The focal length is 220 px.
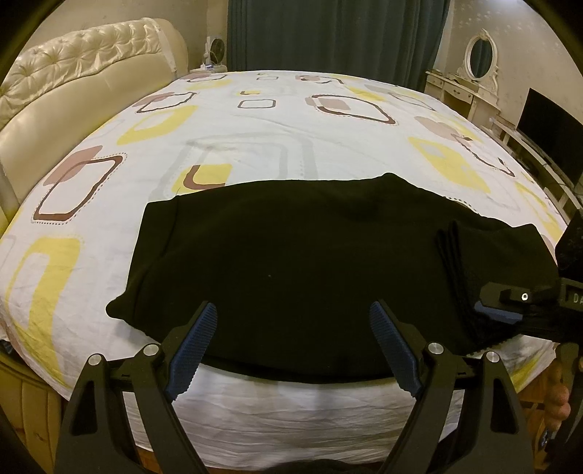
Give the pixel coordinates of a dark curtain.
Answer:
(328, 32)

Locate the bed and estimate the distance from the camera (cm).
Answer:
[254,120], 45.3 cm

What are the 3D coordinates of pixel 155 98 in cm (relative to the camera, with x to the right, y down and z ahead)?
(-63.6, -66.6, 71.7)

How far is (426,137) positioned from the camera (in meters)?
0.490

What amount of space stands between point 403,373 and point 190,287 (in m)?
0.154

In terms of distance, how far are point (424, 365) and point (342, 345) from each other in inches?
3.55

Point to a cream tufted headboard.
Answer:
(73, 73)

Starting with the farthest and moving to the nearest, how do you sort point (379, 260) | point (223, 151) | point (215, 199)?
point (223, 151)
point (215, 199)
point (379, 260)

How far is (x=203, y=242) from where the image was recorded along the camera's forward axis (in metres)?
0.181

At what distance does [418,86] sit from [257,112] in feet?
10.558

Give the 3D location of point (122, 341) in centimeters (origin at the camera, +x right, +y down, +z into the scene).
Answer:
(-15.3, 8.9, 14.2)

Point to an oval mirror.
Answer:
[481, 58]

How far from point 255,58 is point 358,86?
6.880 ft

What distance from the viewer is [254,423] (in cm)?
11.9

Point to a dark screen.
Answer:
[547,131]

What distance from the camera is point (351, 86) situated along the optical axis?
2.877ft

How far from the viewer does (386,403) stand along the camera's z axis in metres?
0.128

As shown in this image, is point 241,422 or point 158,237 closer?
point 241,422

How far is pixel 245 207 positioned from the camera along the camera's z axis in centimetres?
20.9

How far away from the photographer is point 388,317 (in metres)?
0.091

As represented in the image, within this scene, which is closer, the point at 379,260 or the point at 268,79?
the point at 379,260

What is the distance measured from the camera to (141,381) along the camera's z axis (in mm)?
47
